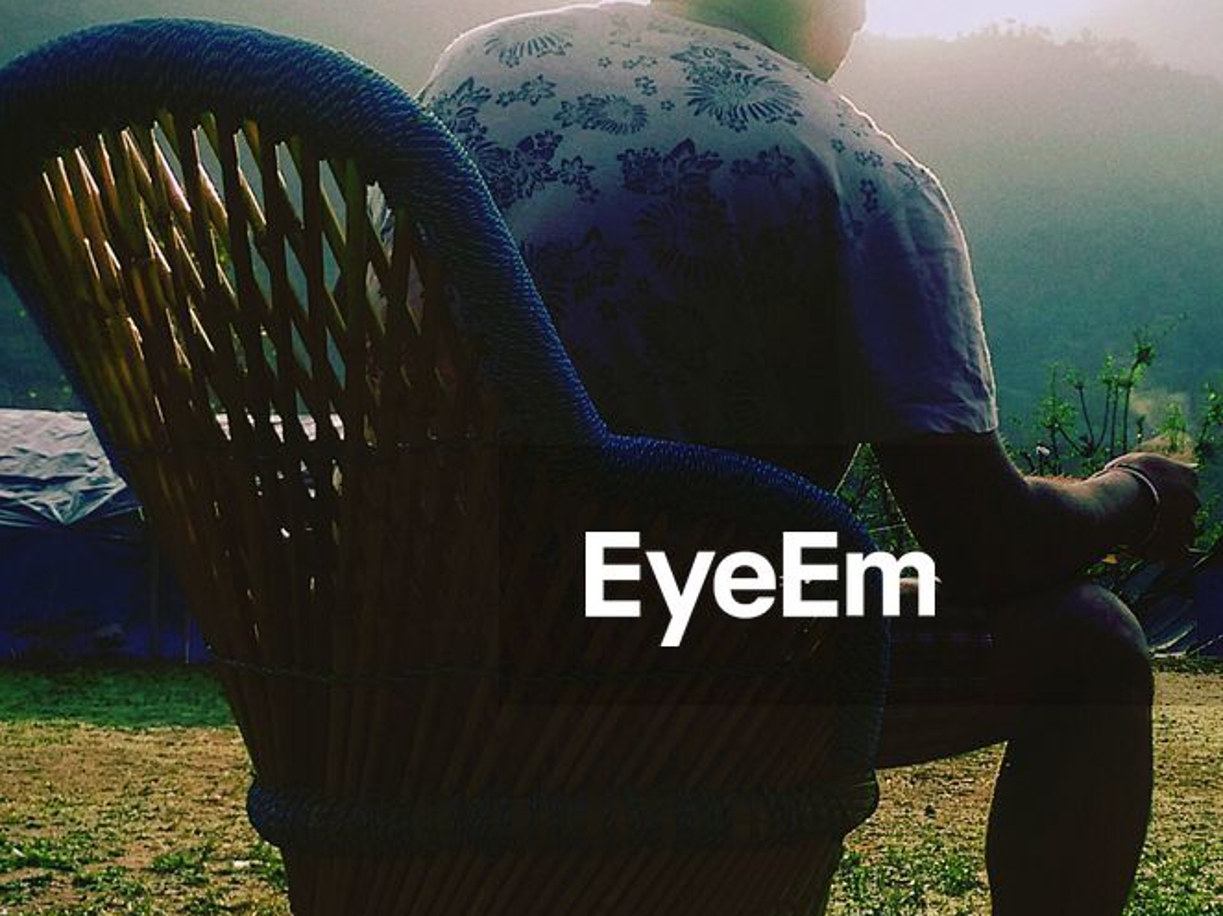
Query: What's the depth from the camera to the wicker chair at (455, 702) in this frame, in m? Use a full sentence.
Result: The wicker chair at (455, 702) has a depth from the camera of 1.335 metres.
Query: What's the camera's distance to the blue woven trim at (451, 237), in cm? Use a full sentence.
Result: The blue woven trim at (451, 237) lies at roughly 116.9 centimetres from the camera.
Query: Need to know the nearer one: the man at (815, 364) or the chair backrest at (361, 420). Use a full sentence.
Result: Out of the man at (815, 364) and the chair backrest at (361, 420), closest to the camera is the chair backrest.
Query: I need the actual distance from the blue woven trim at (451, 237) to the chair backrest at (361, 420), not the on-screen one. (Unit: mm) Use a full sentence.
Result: From the blue woven trim at (451, 237) to the chair backrest at (361, 420) it is 172 millimetres.
